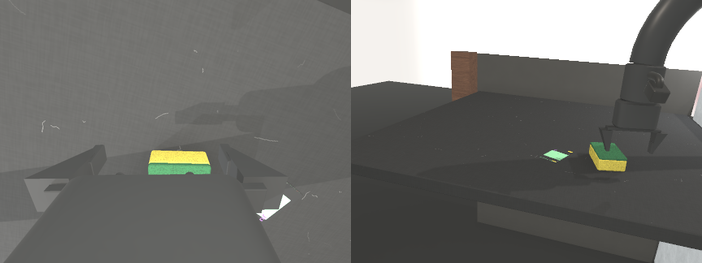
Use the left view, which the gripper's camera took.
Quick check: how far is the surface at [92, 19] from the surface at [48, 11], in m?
That's roughly 0.038 m.

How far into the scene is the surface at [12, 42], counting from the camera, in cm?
17.3 cm, roughly.

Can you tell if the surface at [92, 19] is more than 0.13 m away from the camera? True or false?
true

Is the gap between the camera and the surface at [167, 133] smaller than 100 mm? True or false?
false

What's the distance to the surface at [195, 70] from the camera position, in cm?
Roughly 18.5 cm from the viewpoint.

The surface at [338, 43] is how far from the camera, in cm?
It's roughly 17.9 cm from the lens.

